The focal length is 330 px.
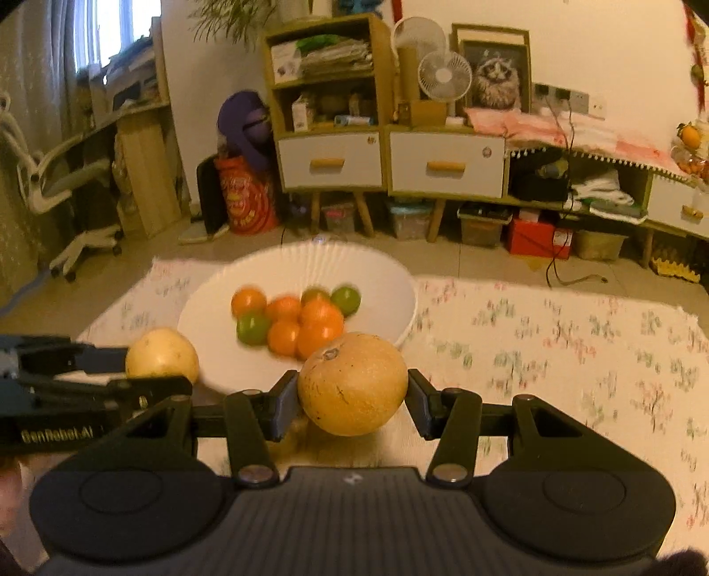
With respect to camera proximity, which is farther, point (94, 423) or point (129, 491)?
point (94, 423)

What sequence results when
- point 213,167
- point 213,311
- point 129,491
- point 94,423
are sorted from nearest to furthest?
point 129,491 < point 94,423 < point 213,311 < point 213,167

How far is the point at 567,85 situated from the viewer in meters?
0.825

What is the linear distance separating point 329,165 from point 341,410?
1.059 m

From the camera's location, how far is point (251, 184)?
123.7 cm

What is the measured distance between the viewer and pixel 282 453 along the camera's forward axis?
0.654ft

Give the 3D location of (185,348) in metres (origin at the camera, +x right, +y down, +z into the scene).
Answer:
(-0.102, 0.029, 0.182)

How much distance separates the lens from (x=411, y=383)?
12.4cm

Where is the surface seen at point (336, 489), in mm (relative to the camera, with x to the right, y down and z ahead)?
(-3, 34, 52)

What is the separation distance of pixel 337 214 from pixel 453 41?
807 mm

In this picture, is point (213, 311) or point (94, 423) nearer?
point (94, 423)

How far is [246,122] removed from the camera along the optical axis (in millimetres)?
1069

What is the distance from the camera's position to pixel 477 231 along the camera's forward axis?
3.471 feet

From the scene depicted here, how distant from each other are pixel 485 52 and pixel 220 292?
1.196 m

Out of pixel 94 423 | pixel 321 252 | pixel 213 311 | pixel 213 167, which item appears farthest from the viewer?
pixel 213 167

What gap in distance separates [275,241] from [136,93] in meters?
1.442

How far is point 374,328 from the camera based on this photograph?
0.271 metres

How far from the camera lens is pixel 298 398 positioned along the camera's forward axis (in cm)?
13.0

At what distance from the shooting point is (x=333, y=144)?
39.41 inches

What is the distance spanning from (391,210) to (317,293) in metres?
0.890

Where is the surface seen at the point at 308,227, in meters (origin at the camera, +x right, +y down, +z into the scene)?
(-0.178, -0.301, 1.317)

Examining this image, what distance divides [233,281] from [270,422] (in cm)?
26.3
